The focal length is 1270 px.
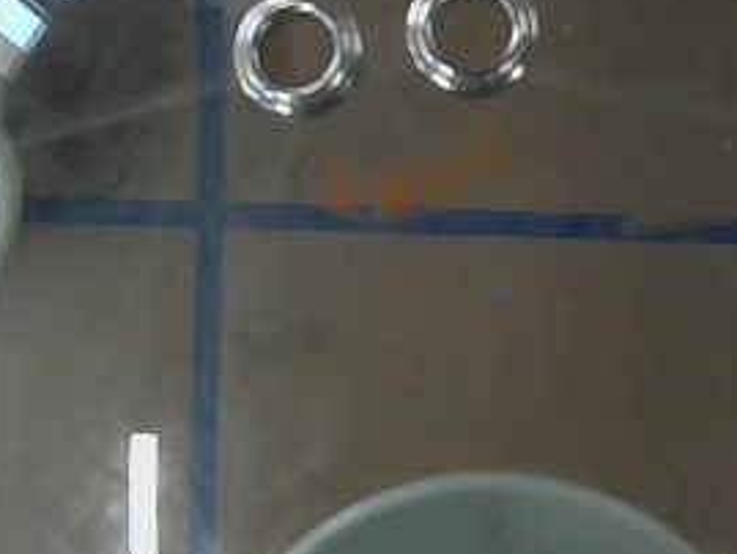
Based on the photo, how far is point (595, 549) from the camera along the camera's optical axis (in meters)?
0.145

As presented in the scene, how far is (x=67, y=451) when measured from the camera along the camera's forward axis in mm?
219

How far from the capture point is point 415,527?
145 mm

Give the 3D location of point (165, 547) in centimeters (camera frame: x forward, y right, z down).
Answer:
(22.8, -3.6, 4.8)

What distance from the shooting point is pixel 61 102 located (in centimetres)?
19.5

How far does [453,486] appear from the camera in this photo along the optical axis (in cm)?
14.6

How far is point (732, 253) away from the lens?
0.396 metres

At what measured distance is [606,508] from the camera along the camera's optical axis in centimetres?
14.6

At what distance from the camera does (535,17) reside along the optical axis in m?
0.195

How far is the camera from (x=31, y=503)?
0.715ft
